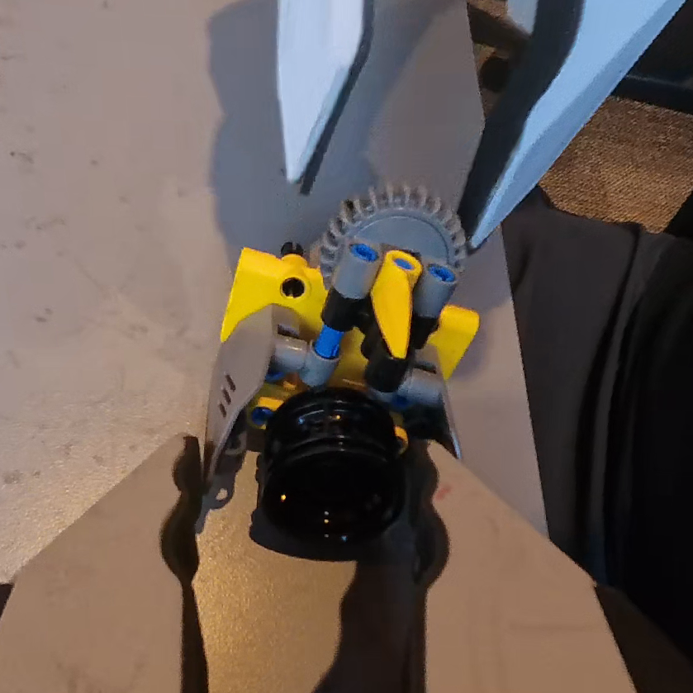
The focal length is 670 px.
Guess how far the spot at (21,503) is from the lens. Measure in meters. 0.138 m
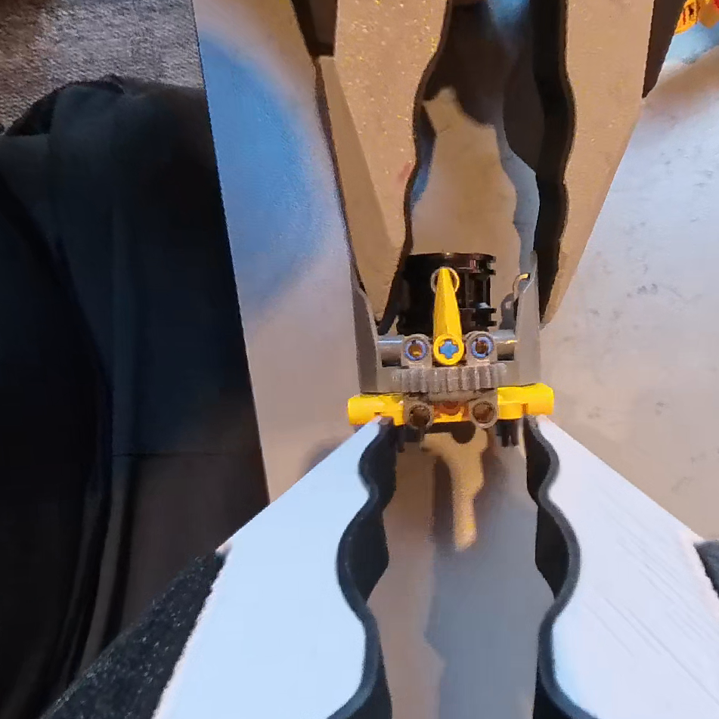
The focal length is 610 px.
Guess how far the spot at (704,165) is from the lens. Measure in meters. 0.217 m
